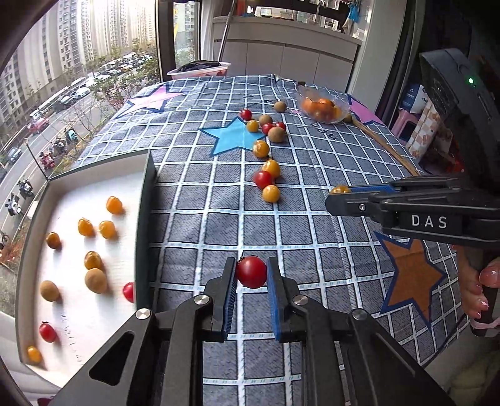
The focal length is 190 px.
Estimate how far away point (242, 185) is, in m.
0.234
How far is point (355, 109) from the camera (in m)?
0.460
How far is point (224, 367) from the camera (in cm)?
12.0
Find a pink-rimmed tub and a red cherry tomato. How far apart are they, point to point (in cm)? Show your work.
Pink-rimmed tub: pixel (200, 70), depth ≈ 78.3 cm
Red cherry tomato: pixel (251, 271), depth ≈ 11.2 cm
Gap in the image plane ≈ 83.2 cm
Depth gap = 78.3 − 11.2 = 67.1 cm
Straight-line distance = √(gap in the image plane² + depth gap²) = √(83.2² + 67.1²) = 106.9 cm
